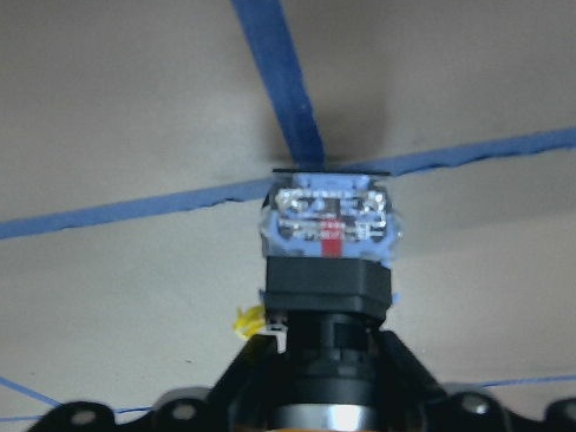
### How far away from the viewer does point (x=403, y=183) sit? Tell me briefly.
178mm from the camera.

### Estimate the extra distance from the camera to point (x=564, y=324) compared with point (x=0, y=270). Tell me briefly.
52mm behind.

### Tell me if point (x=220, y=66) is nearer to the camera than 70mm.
no

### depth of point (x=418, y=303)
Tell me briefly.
257mm.

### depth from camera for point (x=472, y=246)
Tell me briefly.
Roughly 212mm from the viewpoint.

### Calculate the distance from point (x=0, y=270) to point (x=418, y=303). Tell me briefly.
roughly 183mm

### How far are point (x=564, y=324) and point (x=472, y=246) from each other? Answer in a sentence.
They're about 105mm apart.

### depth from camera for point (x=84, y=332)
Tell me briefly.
Somewhere near 284mm.

